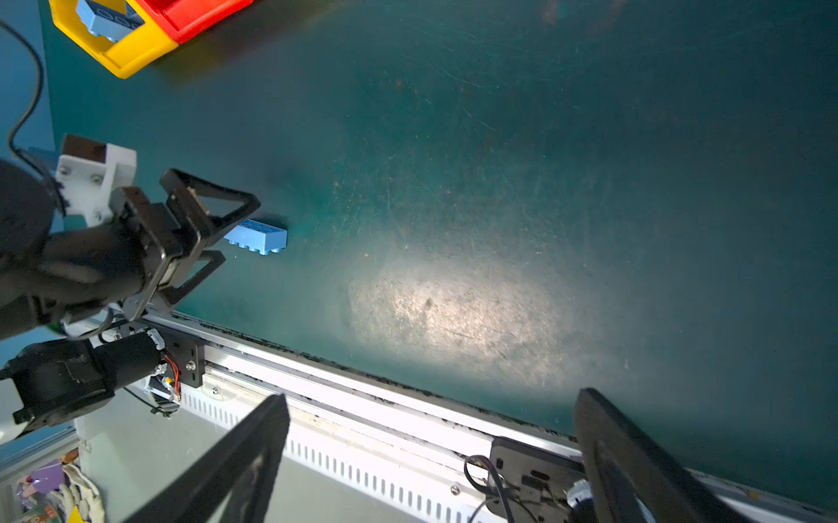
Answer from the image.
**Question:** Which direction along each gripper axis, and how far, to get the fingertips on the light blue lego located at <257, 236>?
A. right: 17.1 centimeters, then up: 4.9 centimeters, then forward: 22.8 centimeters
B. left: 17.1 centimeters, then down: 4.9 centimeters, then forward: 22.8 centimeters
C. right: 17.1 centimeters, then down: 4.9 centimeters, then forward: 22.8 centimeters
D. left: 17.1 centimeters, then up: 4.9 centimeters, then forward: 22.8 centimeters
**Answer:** B

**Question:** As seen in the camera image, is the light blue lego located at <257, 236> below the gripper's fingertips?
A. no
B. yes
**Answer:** A

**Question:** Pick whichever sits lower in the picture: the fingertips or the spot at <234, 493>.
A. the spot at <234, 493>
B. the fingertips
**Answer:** A

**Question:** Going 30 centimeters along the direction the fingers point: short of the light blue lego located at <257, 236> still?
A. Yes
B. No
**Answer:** B

